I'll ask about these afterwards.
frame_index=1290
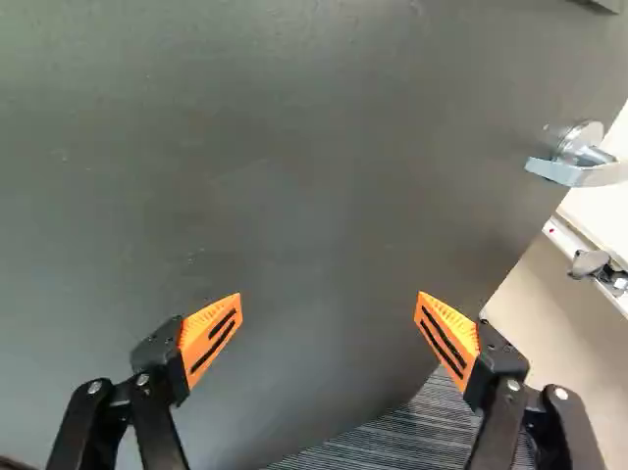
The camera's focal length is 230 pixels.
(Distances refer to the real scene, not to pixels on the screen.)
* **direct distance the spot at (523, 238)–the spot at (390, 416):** 85.2 centimeters
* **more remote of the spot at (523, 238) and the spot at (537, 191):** the spot at (523, 238)
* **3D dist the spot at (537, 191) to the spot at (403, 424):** 95.7 centimeters
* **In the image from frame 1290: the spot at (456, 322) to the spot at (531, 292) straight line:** 125.5 centimeters
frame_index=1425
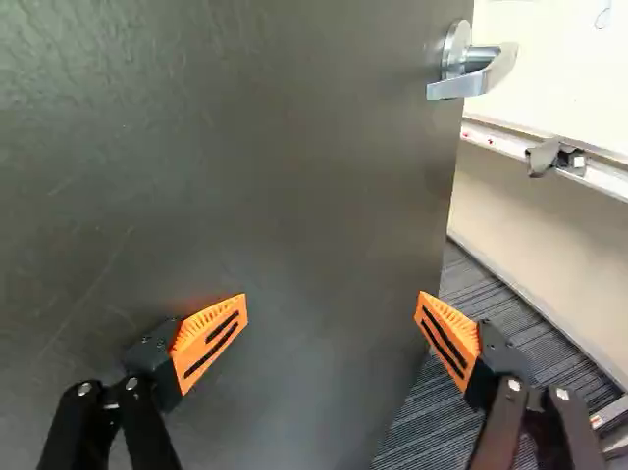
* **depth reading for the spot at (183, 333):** 12.9 centimeters
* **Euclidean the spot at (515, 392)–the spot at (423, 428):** 96.6 centimeters
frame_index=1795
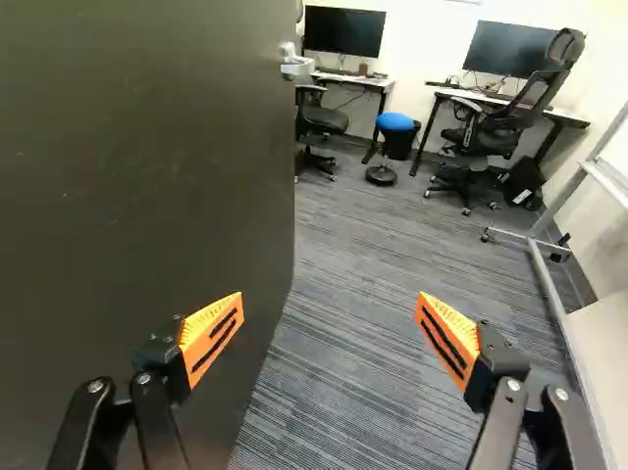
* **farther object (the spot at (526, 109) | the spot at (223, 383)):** the spot at (526, 109)
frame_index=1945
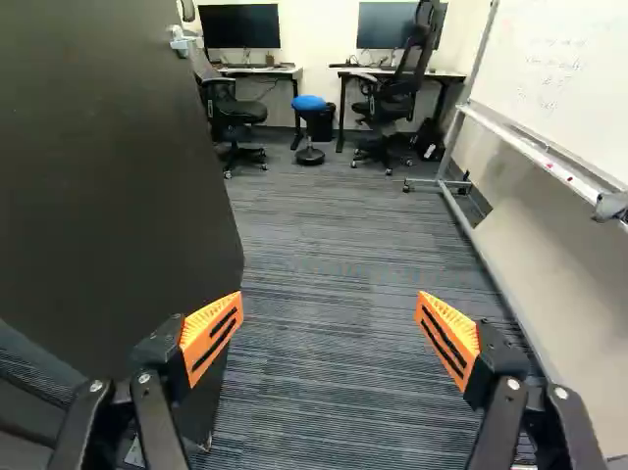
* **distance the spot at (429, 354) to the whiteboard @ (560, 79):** 119.3 centimeters
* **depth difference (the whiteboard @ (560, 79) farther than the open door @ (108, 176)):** 44.1 centimeters
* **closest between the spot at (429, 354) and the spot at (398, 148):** the spot at (429, 354)
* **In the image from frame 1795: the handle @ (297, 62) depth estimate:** 58.2 centimeters
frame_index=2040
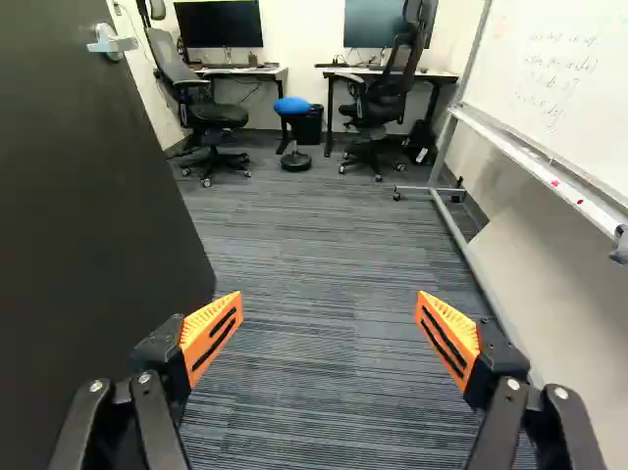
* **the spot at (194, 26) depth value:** 221.7 centimeters
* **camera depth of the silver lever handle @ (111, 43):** 51.6 centimeters
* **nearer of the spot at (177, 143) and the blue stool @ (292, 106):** the blue stool @ (292, 106)
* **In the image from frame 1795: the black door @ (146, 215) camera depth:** 26.7 centimeters
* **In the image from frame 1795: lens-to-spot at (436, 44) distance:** 225.2 centimeters
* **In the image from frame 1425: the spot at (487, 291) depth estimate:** 112.1 centimeters
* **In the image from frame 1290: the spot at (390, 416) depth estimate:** 92.0 centimeters
